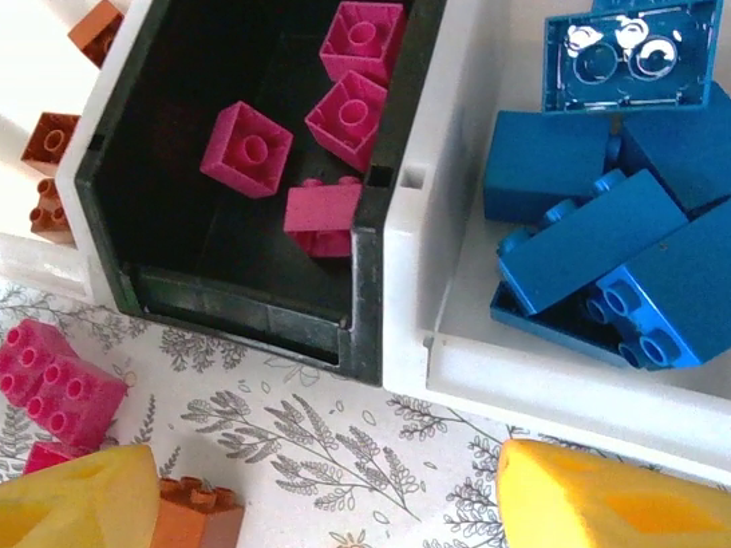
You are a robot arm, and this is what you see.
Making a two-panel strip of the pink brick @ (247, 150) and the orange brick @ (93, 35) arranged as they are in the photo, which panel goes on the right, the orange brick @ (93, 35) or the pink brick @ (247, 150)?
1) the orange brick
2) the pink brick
2
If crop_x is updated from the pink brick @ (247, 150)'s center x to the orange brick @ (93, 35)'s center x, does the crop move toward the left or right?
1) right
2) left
2
